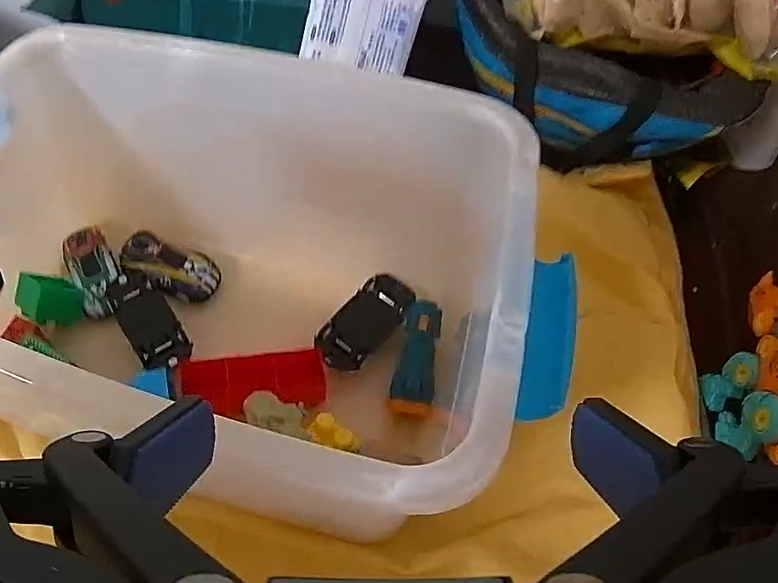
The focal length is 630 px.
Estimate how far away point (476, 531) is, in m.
0.256
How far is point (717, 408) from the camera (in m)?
0.317
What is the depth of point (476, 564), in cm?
24.4
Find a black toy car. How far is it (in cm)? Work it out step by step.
Position in the image: (376, 309)
Edges: (325, 363), (403, 284)
Size in pixels = √((403 - 325)² + (363 - 284)²) = 111 px
True size ≈ 5.4 cm
Distance = focal length · true size / size in pixels = 630 · 5.4 / 111 = 30.6 cm
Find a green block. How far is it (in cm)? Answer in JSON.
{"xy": [43, 297], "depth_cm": 27.6}
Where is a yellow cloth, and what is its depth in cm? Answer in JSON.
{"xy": [540, 511], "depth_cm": 26.1}
